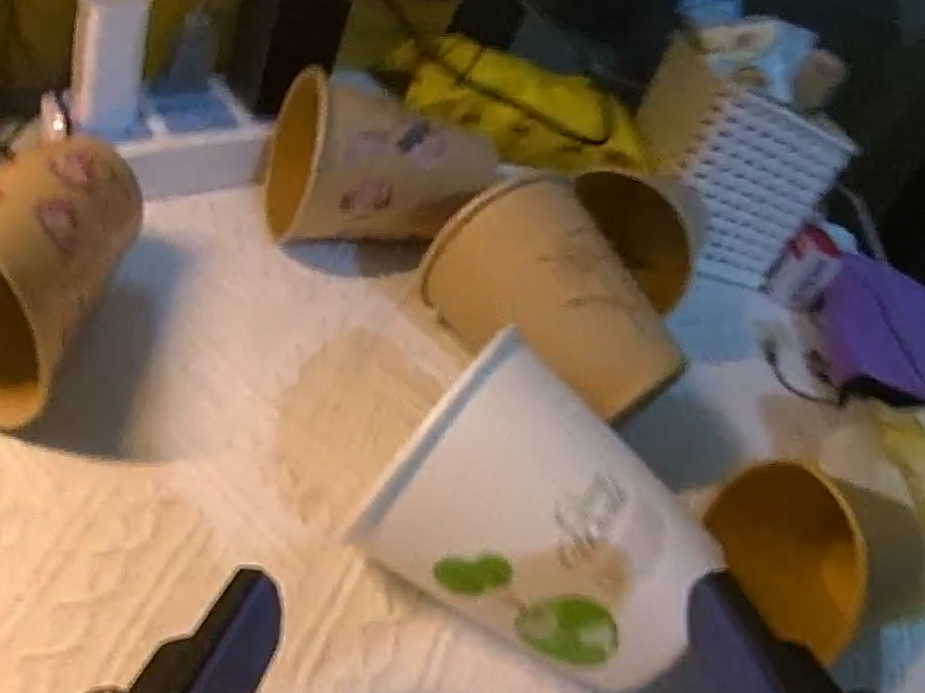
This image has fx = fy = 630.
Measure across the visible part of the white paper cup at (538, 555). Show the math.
Actual size: about 5.5 cm
Endpoints: (483, 626), (625, 446)
Size in pixels = sqrt((625 - 483)^2 + (626 - 446)^2) = 229 px
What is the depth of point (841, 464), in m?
0.248
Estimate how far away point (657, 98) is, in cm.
32.4
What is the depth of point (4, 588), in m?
0.125
